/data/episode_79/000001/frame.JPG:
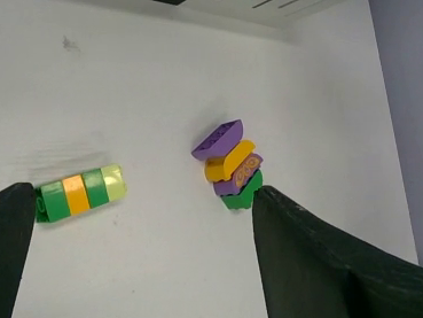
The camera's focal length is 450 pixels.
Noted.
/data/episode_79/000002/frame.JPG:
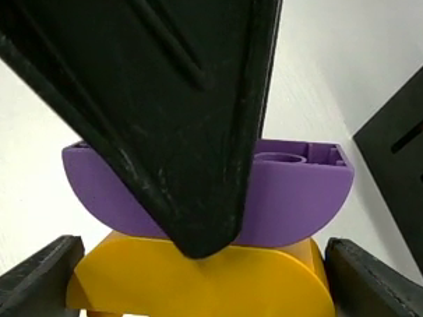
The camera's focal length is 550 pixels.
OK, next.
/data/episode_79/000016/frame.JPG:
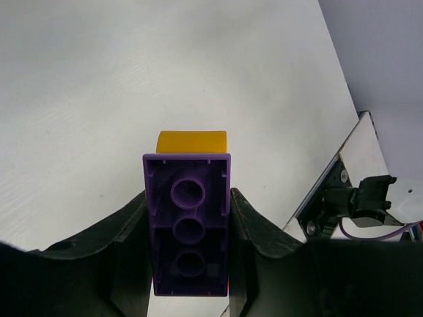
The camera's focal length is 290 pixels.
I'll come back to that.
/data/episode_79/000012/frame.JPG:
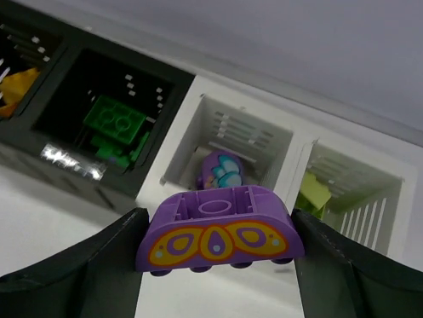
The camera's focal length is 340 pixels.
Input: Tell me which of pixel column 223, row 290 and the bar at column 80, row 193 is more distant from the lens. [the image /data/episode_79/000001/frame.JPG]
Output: pixel column 223, row 290
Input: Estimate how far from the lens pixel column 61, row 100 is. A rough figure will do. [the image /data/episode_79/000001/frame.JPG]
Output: 404 mm
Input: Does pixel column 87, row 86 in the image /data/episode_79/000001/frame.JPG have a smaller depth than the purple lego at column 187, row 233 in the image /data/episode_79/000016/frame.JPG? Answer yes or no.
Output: no
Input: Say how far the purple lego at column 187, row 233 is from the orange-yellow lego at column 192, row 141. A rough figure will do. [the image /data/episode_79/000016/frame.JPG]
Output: 41 mm
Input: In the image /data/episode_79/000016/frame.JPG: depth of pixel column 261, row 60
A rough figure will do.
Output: 500 mm
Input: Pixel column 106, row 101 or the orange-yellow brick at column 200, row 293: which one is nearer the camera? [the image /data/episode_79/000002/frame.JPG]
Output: pixel column 106, row 101
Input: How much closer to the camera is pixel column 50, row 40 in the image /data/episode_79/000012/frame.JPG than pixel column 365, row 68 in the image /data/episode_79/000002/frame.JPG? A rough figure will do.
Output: 231 mm
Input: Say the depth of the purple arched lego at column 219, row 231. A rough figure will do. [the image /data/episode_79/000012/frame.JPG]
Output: 121 mm
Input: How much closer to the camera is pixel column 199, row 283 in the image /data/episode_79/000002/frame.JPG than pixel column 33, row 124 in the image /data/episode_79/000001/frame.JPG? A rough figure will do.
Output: 259 mm
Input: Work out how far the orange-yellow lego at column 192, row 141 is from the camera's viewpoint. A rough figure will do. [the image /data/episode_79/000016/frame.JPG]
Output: 131 mm
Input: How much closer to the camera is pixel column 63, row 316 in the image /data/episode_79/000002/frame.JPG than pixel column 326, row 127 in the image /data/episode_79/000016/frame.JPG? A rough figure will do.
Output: 503 mm
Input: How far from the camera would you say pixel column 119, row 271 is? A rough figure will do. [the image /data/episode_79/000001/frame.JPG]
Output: 426 mm
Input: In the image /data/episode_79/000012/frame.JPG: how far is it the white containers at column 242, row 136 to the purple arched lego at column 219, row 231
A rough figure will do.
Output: 177 mm
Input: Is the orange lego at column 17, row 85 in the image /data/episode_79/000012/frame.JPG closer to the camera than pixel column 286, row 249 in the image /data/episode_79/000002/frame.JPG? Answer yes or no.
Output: no
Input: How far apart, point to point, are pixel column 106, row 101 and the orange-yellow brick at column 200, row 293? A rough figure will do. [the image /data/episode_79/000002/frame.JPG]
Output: 51 mm
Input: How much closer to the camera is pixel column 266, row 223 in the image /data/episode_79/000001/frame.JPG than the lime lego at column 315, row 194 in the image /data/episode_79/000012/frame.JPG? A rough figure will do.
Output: 157 mm
